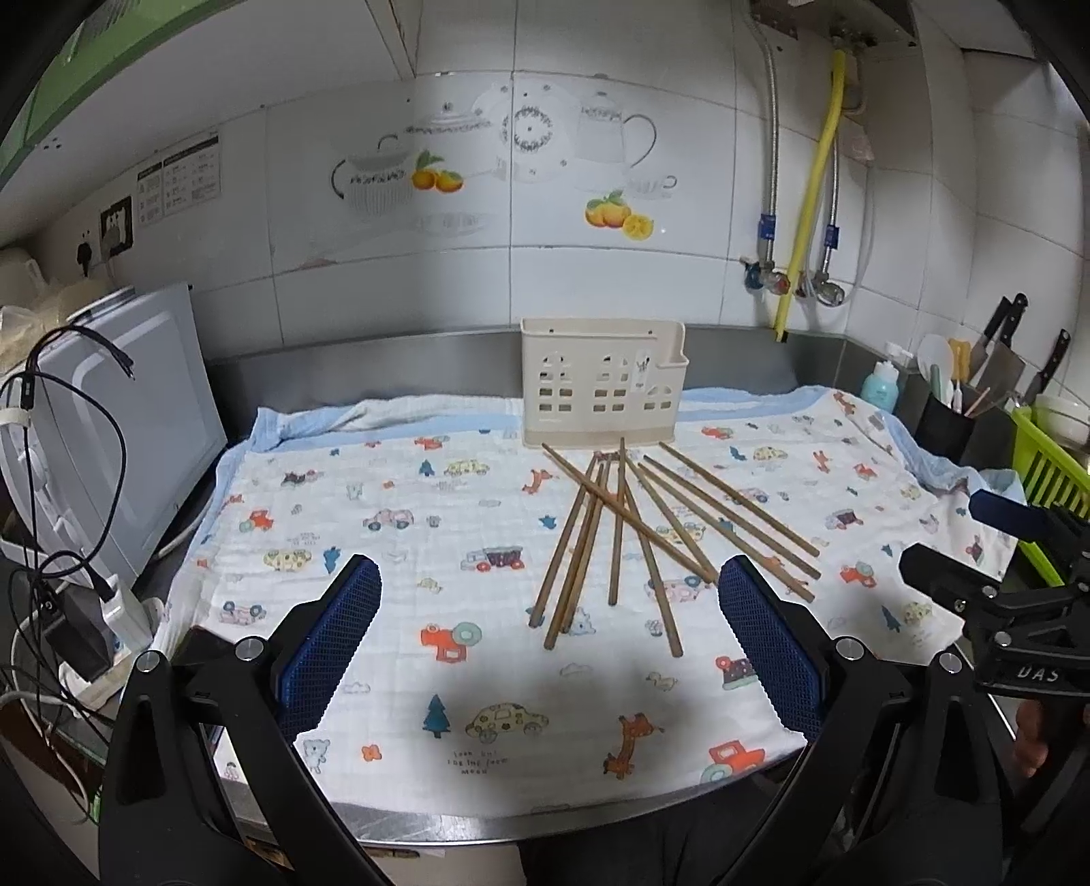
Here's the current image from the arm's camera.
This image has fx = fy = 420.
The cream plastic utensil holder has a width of 19 centimetres.
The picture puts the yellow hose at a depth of 52 centimetres.
